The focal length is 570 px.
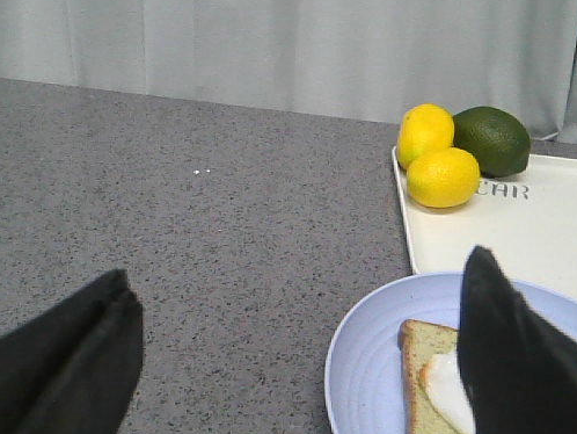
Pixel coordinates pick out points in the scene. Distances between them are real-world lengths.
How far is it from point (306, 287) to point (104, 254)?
15.7 centimetres

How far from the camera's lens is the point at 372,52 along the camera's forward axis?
673 mm

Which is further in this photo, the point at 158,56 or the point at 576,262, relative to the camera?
the point at 158,56

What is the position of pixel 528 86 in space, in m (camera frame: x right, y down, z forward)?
(0.297, -0.161, 0.686)

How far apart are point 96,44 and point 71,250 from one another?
33.8 cm

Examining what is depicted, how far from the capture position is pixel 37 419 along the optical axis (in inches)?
2.94

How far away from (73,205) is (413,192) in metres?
0.30

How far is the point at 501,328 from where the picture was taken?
0.09m

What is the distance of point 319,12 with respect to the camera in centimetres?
65.2

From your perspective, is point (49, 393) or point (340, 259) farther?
point (340, 259)

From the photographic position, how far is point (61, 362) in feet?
0.27

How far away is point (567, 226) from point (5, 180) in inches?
20.66

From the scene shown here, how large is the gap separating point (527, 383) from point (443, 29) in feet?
2.08

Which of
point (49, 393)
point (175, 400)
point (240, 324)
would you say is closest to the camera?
point (49, 393)

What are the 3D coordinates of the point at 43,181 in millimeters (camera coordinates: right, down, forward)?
(-222, -33, 529)

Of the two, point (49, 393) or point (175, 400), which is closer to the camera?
point (49, 393)

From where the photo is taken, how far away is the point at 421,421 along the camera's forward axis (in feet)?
1.02

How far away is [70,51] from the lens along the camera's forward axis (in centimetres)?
69.5

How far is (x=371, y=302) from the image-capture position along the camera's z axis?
381 millimetres

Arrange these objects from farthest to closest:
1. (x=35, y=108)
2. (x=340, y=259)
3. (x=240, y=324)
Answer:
1. (x=35, y=108)
2. (x=340, y=259)
3. (x=240, y=324)

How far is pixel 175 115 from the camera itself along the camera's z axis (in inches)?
26.58

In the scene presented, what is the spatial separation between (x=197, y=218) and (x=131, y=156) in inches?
5.18

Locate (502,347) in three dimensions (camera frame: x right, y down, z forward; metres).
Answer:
(0.035, 0.021, 0.094)
